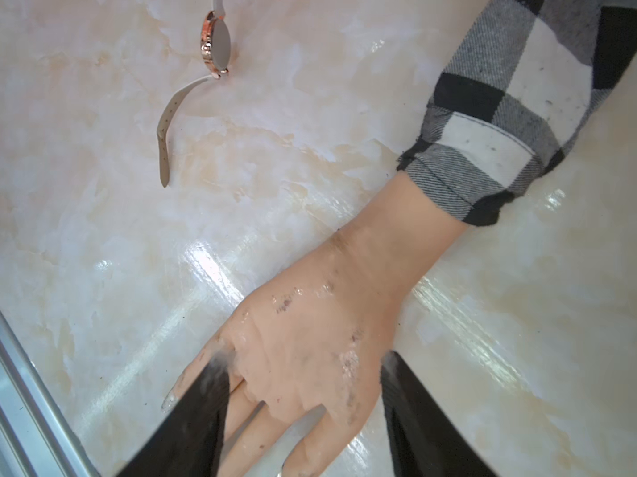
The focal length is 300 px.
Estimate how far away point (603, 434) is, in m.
0.155
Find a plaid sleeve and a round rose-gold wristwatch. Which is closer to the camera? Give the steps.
Plaid sleeve: at (545, 52), depth ≈ 13.4 cm
Round rose-gold wristwatch: at (215, 30), depth ≈ 19.8 cm
Depths: 13.4 < 19.8
Answer: plaid sleeve
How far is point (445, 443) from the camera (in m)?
0.064
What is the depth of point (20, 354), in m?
0.242
